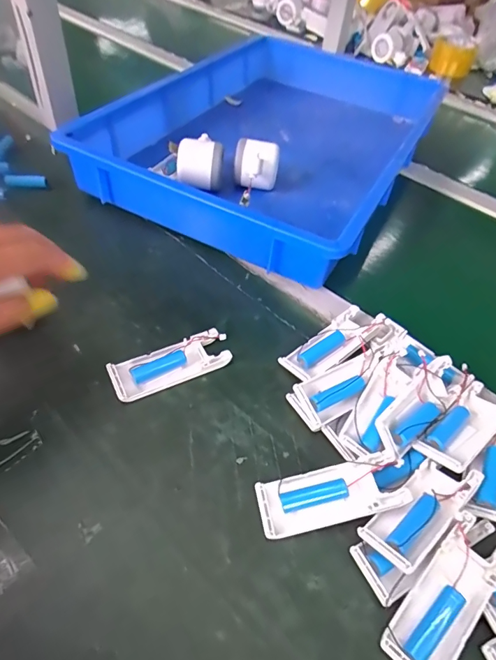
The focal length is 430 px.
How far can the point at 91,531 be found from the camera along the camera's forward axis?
297 millimetres

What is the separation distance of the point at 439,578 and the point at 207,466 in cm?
17.8

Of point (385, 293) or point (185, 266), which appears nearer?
point (185, 266)

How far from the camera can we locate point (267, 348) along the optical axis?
1.350 feet

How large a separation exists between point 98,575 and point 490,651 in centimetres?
25.3

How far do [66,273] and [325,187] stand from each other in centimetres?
40.5

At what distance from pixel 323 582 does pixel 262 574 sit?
4.2 centimetres

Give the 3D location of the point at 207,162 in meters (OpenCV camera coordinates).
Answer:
(-0.050, -0.207, 0.526)

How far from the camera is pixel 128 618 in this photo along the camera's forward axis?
26.6cm

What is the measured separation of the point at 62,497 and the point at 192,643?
0.133 meters

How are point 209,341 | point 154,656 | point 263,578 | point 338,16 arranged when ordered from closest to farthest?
point 154,656 < point 263,578 < point 209,341 < point 338,16

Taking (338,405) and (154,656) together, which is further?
(338,405)

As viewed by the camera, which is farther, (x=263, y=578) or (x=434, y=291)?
(x=434, y=291)

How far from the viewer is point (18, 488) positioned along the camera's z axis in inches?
12.24

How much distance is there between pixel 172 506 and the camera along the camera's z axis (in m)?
0.315

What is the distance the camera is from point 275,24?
3.545ft

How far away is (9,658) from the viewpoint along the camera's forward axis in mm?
248

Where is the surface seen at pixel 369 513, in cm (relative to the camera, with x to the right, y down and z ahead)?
(8.6, 13.1, 30.2)

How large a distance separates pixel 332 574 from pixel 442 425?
14.5 centimetres

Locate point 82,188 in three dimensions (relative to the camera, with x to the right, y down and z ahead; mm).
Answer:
(-199, -171, 512)

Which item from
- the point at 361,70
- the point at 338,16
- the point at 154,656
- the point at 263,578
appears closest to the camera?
the point at 154,656

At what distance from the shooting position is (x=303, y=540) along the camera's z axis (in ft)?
1.005

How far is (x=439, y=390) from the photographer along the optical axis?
0.367 m
